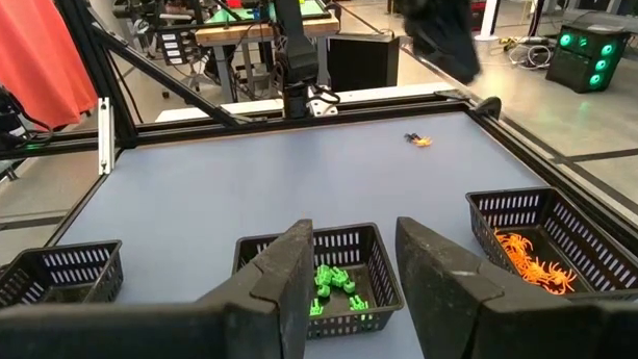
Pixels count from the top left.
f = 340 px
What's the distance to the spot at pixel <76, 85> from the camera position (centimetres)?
about 283.7 cm

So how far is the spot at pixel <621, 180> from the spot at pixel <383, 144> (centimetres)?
about 198.9 cm

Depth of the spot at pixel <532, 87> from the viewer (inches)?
about 120.4 in

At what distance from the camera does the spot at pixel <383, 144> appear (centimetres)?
about 64.2 cm

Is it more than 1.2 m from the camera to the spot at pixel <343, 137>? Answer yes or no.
no

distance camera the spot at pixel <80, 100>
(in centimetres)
about 287.5 cm

